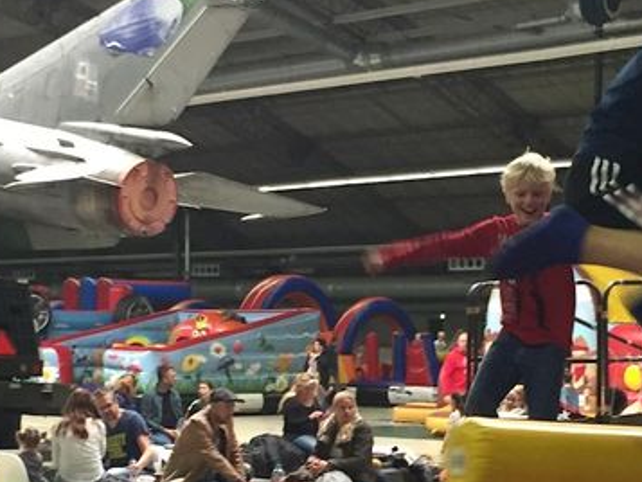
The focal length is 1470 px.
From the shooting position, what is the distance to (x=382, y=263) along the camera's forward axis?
3620 mm

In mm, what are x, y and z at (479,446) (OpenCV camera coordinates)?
(267, 346, 2460)

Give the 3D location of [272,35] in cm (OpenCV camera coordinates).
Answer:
(-68, -292, 2084)

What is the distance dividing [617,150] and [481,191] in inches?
896

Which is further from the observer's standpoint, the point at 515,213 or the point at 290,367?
the point at 290,367

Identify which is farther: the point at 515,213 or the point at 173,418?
the point at 173,418

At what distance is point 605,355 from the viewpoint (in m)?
3.31

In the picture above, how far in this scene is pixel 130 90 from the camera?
14.2 metres

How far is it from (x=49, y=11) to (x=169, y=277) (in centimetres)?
1464

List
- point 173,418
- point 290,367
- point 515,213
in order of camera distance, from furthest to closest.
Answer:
point 290,367
point 173,418
point 515,213

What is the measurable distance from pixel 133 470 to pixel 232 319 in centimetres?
1221

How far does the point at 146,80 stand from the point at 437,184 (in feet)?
39.2

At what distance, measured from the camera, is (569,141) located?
2126 centimetres

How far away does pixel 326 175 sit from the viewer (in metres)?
25.7

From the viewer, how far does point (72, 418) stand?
9183mm

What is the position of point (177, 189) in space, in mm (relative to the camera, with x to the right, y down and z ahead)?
(-1212, -433, 12442)

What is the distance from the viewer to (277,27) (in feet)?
61.8

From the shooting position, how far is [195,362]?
21.2 metres

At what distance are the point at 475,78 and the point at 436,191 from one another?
486 cm

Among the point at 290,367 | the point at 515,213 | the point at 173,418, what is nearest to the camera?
the point at 515,213

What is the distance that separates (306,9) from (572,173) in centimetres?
1664

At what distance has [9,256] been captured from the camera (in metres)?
34.2
